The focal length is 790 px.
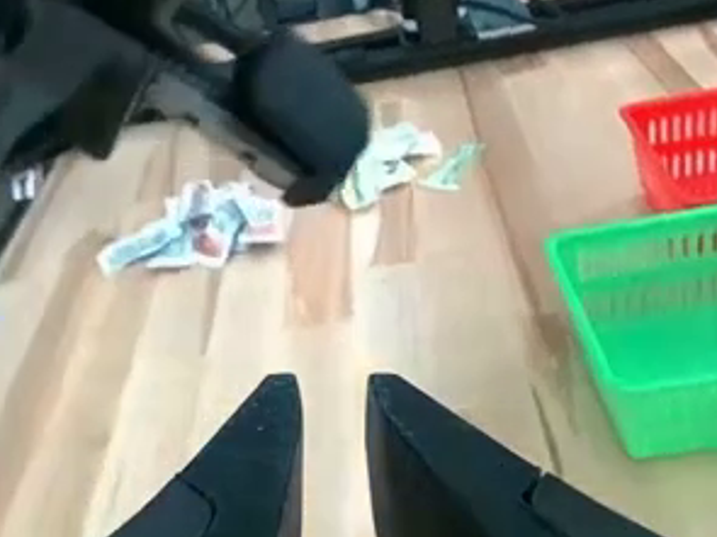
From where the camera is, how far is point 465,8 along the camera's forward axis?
2.400ft

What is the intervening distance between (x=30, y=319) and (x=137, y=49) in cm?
37.4

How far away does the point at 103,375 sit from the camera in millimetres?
456

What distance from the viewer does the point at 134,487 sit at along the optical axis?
38.5 cm

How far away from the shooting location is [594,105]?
0.623 m

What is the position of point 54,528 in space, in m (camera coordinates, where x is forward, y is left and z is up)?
(0.370, 0.149, -0.127)

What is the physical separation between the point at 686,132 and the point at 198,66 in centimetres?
37.9

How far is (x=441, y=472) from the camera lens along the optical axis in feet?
0.267

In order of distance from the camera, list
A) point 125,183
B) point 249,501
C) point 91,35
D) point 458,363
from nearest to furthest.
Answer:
point 249,501 → point 91,35 → point 458,363 → point 125,183

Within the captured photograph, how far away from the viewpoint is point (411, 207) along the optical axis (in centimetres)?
54.9

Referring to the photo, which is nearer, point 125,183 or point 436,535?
point 436,535

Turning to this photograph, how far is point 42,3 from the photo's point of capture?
0.615 feet

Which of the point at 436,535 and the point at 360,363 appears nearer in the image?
the point at 436,535

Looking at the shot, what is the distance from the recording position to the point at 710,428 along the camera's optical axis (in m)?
0.337

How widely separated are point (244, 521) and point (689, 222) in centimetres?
37.7

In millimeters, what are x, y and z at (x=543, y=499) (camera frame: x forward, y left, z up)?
(74, -17, -21)

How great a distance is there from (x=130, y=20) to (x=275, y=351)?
0.272m

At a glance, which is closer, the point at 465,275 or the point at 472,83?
the point at 465,275

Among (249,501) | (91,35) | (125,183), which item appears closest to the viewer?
(249,501)

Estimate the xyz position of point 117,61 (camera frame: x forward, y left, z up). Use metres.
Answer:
(0.192, 0.060, 0.051)

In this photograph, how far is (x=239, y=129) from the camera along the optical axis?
22.0 cm

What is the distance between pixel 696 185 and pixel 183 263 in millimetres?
330

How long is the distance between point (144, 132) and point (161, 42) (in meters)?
0.549
